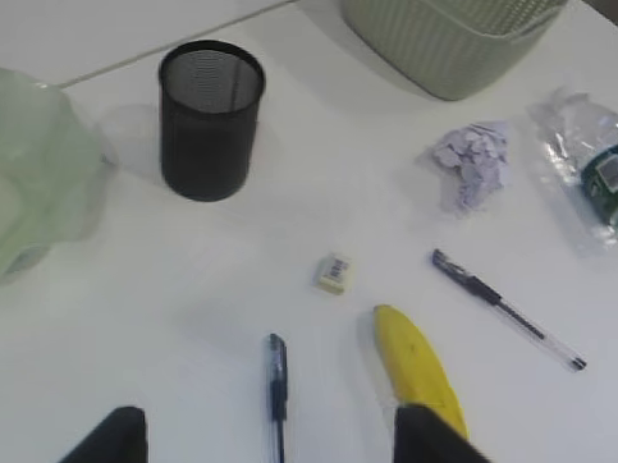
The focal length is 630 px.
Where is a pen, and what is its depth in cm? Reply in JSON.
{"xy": [454, 273], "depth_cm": 53.2}
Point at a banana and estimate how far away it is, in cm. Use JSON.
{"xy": [415, 368], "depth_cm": 45.2}
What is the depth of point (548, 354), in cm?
51.1
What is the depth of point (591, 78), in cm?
69.6
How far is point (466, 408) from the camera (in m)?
0.48
